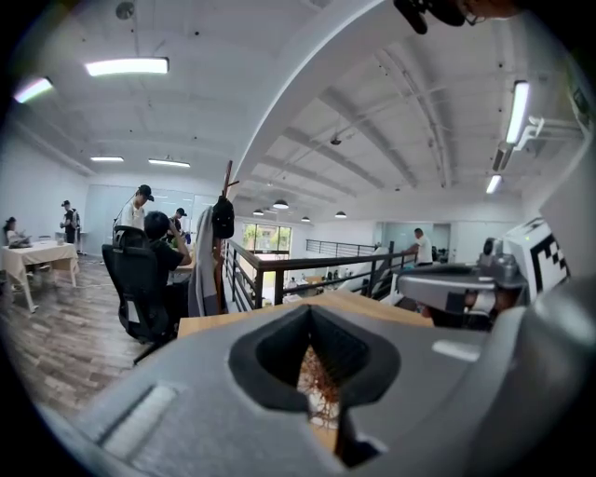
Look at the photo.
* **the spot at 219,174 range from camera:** 14 feet
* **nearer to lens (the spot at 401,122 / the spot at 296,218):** the spot at 401,122
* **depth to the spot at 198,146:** 10 feet
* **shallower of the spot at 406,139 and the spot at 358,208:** the spot at 406,139
